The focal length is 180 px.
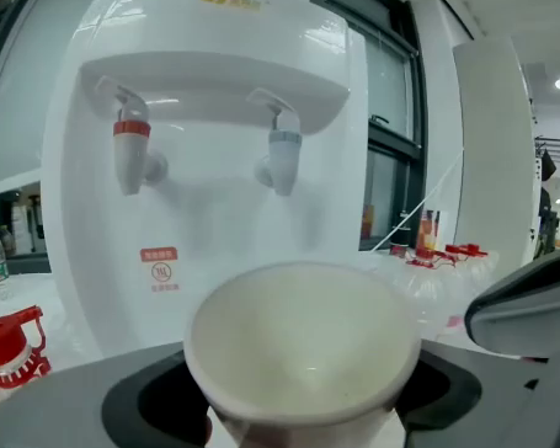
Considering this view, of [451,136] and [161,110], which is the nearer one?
[161,110]

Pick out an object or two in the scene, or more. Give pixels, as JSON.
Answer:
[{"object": "cream cup", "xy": [303, 358]}, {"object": "white water dispenser", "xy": [213, 169]}, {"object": "grey-blue tap", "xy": [282, 156]}, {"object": "red tap", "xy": [129, 154]}]

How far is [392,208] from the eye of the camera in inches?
48.55

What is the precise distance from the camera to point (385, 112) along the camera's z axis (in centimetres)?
97.1

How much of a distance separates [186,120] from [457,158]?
1326 mm

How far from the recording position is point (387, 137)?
91.2 cm

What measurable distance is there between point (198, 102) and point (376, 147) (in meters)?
1.117

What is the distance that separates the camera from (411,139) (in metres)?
1.039

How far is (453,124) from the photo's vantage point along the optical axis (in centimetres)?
81.2

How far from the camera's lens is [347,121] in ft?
0.563

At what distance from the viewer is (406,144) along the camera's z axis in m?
0.974

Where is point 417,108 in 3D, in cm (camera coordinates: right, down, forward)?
(89.6, -81.7, 98.3)

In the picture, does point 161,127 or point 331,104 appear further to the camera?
point 331,104

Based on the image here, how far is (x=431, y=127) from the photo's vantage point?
96.0 centimetres

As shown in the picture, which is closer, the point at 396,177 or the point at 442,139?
the point at 442,139

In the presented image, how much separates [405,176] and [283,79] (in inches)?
52.37

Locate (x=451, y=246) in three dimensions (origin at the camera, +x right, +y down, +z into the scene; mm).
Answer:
(709, 74, 589)

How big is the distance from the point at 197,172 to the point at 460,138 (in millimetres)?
1374
